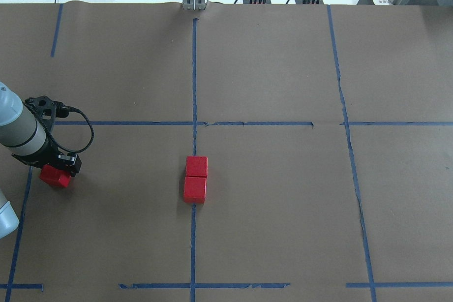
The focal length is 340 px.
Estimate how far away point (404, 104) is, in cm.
92.8
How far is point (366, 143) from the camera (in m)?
0.883
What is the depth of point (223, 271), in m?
0.767
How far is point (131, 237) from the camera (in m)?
0.793
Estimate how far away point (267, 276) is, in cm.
76.4
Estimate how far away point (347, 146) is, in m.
0.879
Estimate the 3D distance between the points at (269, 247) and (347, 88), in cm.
48.6
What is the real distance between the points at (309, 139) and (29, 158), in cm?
65.2
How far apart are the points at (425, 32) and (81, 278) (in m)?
1.153
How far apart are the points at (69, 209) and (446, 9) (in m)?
1.223
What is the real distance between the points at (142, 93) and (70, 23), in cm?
31.6
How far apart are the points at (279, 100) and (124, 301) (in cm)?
63.0
